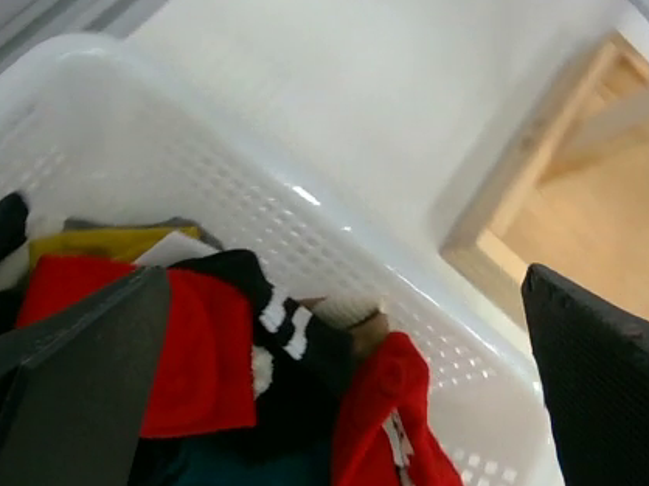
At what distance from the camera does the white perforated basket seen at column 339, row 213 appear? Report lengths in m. Close to 0.320 m.
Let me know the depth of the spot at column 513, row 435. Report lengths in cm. About 34.9 cm from the camera.
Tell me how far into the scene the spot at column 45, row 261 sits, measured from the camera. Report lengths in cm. Estimated at 28.9 cm.
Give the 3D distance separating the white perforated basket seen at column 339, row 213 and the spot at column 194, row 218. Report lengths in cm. Around 10.0 cm, point to point.
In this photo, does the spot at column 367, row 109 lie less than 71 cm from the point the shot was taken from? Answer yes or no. yes
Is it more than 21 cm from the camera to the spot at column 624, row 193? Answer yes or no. yes
